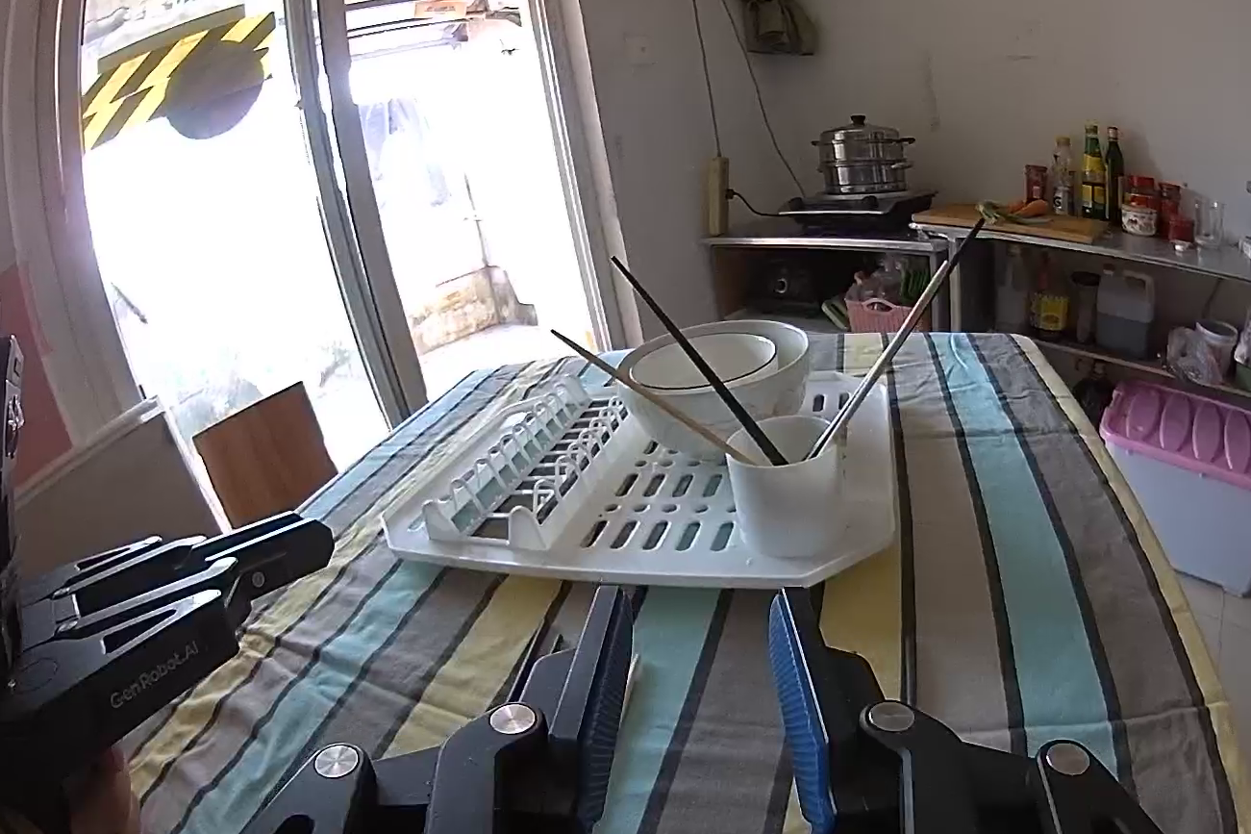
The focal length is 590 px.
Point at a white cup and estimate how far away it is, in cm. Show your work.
Location: (788, 508)
Endpoints: (733, 490), (840, 483)
Span in the image = sqrt((840 - 733)**2 + (490 - 483)**2) = 107 px
Physical span ~ 6.1 cm
Distance from the camera = focal length * physical span / span in the image = 590 * 6.1 / 107 = 33.6 cm
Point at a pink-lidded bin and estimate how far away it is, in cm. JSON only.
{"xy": [1188, 451], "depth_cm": 94.6}
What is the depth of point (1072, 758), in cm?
6.2
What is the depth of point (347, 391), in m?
1.242
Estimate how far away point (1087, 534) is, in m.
0.316
